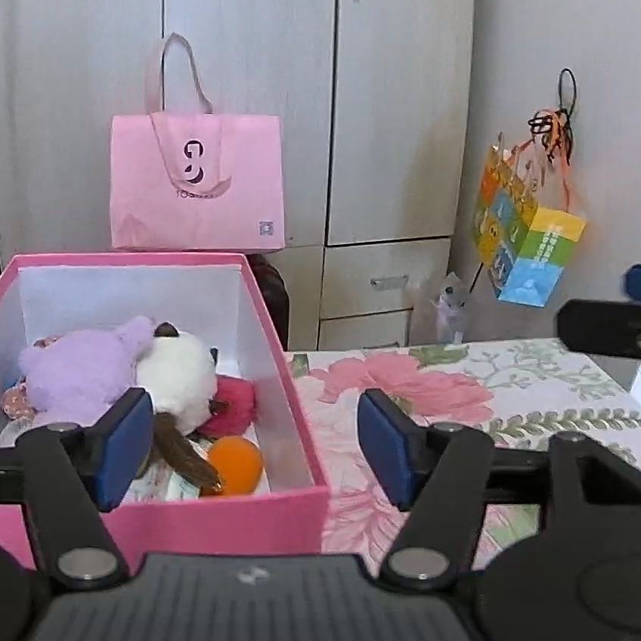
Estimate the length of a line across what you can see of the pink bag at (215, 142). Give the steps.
Real span ~ 30.9 cm
Edge pixels: (111, 141), (280, 143)
Span in pixels = sqrt((280 - 111)**2 + (143 - 141)**2) = 169 px
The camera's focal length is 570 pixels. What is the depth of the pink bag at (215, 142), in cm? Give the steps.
Depth = focal length * real span / span in pixels = 570 * 30.9 / 169 = 104.2 cm
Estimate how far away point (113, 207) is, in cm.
97.2
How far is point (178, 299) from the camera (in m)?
0.49
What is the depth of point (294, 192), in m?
1.18
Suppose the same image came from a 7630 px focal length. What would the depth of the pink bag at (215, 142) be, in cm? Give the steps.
Depth = focal length * real span / span in pixels = 7630 * 30.9 / 169 = 1395.1 cm
